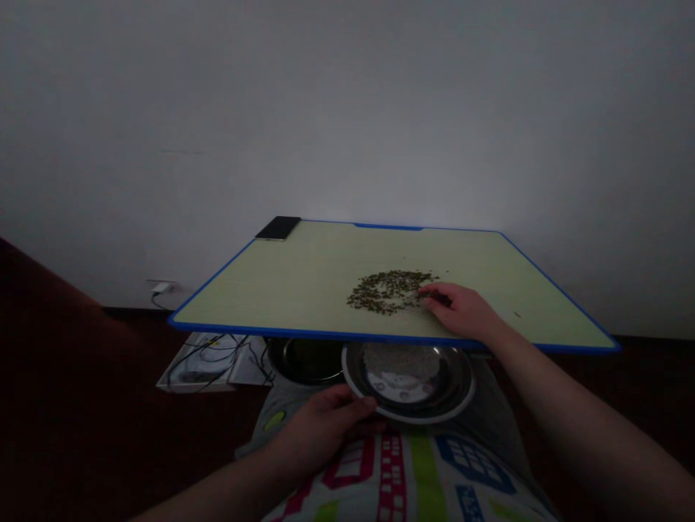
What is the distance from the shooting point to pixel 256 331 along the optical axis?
1.051ft

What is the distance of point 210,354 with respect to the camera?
0.91 meters

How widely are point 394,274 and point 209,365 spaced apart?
2.903 feet

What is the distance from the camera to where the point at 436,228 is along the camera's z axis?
2.044ft

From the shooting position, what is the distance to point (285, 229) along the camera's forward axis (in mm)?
592

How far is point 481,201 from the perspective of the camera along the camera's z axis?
0.59 m

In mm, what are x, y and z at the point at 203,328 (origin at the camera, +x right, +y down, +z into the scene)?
(-195, 123, 333)

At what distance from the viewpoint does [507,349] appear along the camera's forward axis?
26.1 centimetres

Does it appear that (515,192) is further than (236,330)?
Yes

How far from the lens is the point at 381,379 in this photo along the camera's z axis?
32.2 cm

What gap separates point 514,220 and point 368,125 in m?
0.50

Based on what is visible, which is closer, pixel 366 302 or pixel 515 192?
pixel 366 302

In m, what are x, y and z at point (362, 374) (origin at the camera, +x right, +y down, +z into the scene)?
(0.023, 0.208, 0.314)

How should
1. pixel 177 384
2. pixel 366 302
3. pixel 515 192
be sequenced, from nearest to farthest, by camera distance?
pixel 366 302
pixel 515 192
pixel 177 384

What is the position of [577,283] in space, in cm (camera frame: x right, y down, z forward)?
(58.5, 7.7, 53.5)

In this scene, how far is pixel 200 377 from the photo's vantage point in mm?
847

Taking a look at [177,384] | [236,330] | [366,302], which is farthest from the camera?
[177,384]

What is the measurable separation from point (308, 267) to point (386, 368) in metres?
0.27

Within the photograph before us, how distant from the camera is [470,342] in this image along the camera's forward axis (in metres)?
0.30

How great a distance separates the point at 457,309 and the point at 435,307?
0.099 feet

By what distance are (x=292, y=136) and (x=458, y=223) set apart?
0.56 meters

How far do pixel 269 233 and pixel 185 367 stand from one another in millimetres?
778
